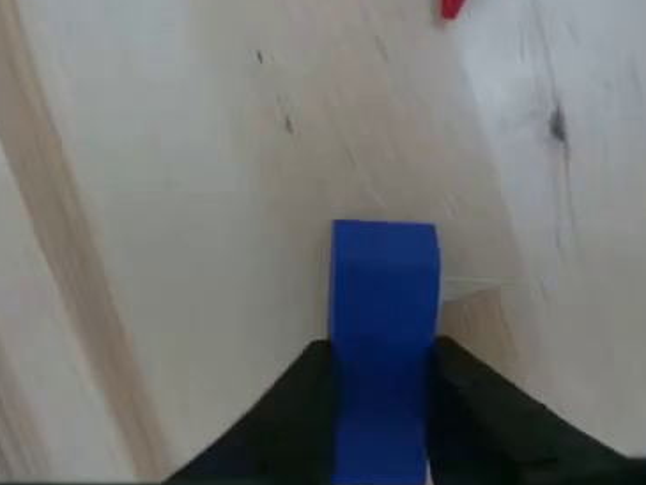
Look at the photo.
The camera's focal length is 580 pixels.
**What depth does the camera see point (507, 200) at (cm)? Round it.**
9 centimeters

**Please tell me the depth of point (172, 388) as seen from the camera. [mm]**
100 millimeters

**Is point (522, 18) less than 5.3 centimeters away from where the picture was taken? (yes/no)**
no

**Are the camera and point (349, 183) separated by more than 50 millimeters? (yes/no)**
yes

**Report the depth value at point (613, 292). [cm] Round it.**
9 centimeters

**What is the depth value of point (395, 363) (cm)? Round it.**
9 centimeters

